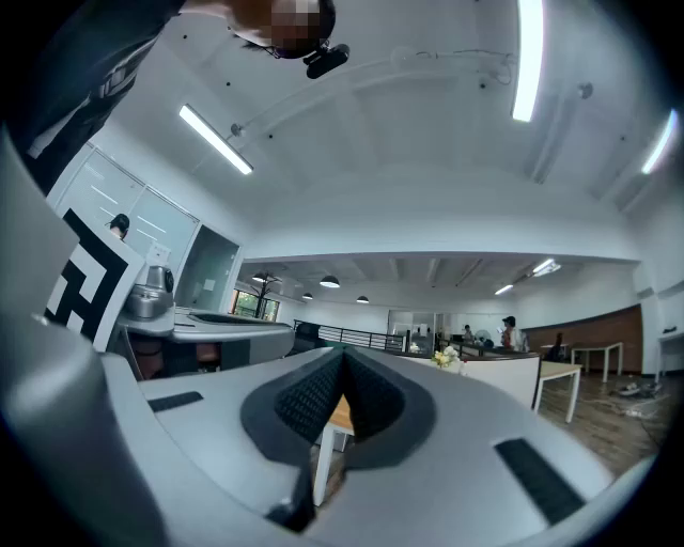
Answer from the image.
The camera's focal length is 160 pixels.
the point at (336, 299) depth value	627 centimetres
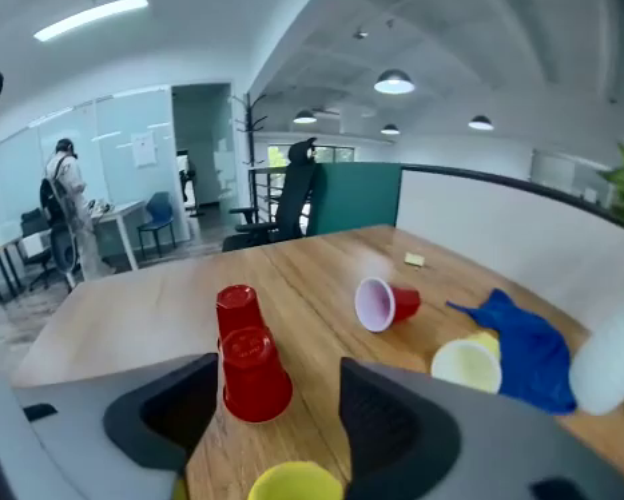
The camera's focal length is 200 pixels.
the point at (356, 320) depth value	30 centimetres
